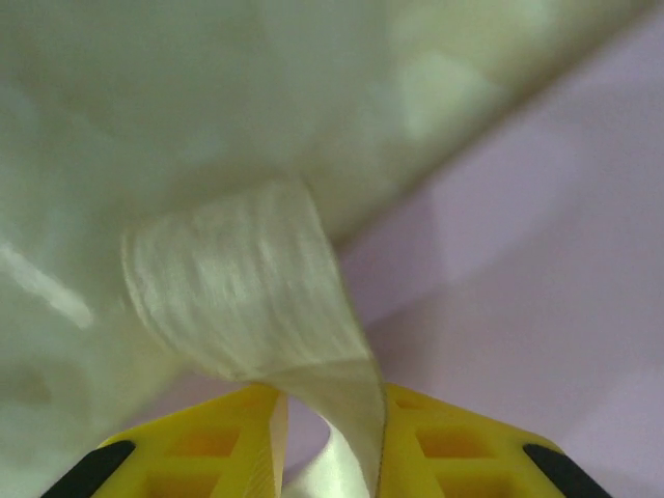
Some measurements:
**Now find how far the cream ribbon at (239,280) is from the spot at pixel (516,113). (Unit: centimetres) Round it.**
6 cm

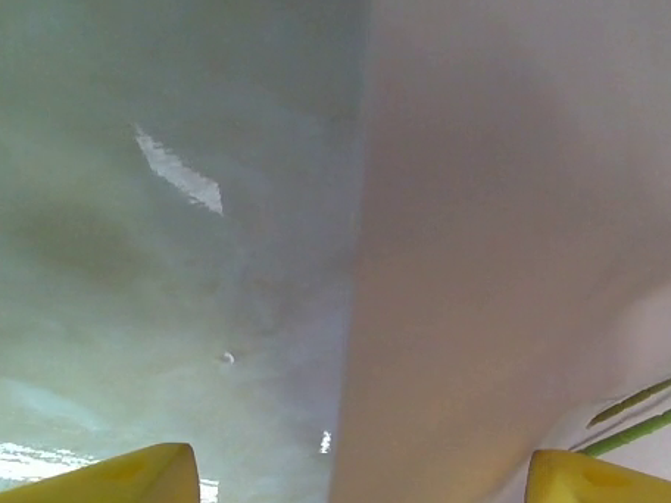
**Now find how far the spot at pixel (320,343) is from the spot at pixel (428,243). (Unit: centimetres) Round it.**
4 cm

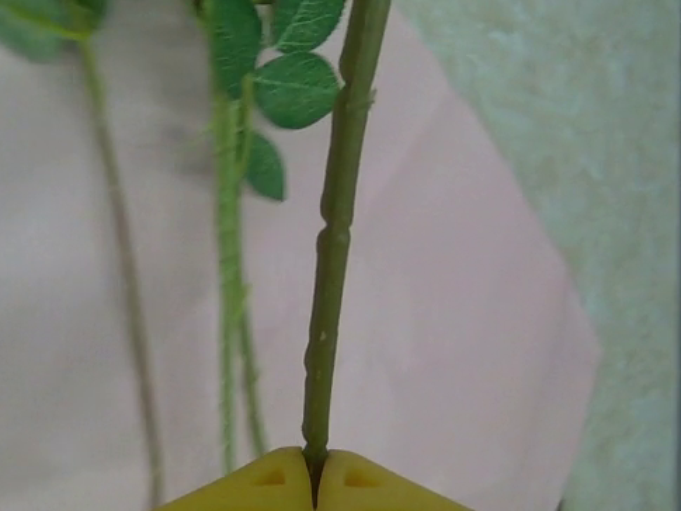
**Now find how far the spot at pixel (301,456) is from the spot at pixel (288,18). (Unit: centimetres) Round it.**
16 cm

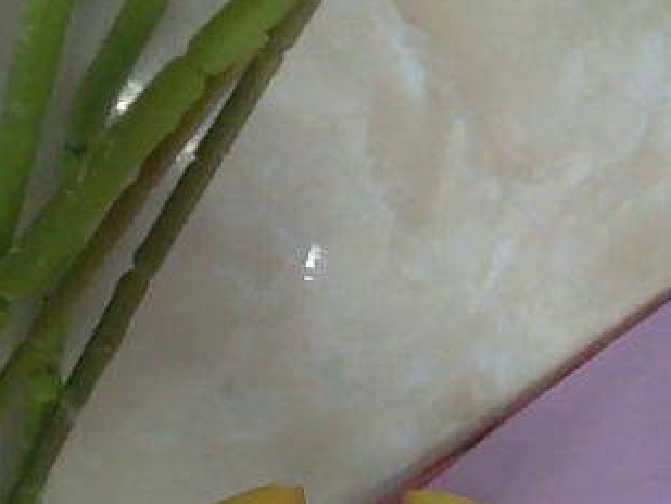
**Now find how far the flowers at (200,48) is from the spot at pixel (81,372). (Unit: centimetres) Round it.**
5 cm

